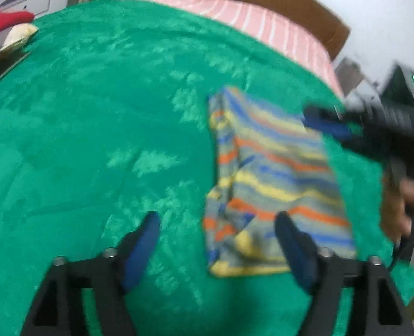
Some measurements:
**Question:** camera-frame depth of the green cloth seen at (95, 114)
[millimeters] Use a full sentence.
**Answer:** The estimated depth of the green cloth seen at (95, 114) from the camera is 175 mm.

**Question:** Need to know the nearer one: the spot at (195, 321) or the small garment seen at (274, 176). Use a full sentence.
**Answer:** Of the small garment seen at (274, 176) and the spot at (195, 321), the one nearer the lens is the spot at (195, 321).

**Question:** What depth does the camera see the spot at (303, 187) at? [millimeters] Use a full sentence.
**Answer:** The distance between the lens and the spot at (303, 187) is 224 mm.

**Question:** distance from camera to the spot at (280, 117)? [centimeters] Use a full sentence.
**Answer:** In camera coordinates, the spot at (280, 117) has a depth of 31.4 cm.

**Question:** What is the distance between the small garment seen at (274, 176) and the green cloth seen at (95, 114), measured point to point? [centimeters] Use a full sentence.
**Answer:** The small garment seen at (274, 176) and the green cloth seen at (95, 114) are 21.5 cm apart.

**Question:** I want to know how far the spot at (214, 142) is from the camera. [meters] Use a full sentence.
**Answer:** From the lens, the spot at (214, 142) is about 0.215 m away.

